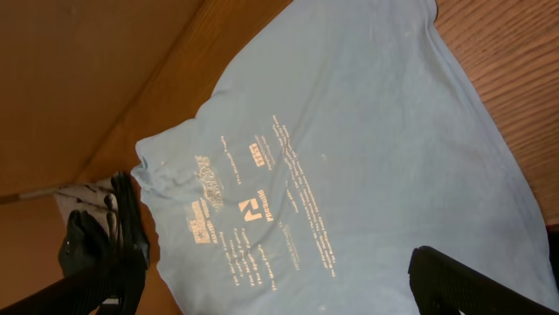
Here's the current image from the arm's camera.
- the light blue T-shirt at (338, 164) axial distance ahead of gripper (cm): 29.3
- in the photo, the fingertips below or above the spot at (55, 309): above
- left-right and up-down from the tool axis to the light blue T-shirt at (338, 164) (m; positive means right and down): [0.086, 0.108]
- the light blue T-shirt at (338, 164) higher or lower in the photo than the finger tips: higher
